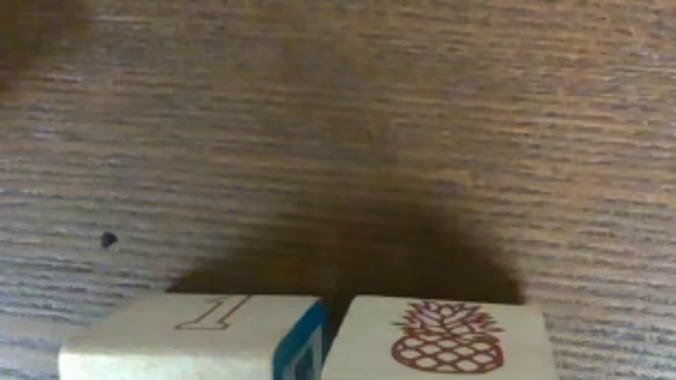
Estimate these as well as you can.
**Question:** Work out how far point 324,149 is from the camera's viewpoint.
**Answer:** 0.124 m

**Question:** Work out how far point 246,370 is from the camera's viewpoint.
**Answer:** 0.098 m

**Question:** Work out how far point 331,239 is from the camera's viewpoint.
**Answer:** 0.125 m

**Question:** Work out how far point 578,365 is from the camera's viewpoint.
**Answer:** 0.118 m

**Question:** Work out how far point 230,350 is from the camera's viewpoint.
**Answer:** 0.100 m

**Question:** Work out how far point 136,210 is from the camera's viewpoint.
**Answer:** 0.132 m

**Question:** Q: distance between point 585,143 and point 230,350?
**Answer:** 0.064 m

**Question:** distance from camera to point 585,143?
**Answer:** 0.114 m

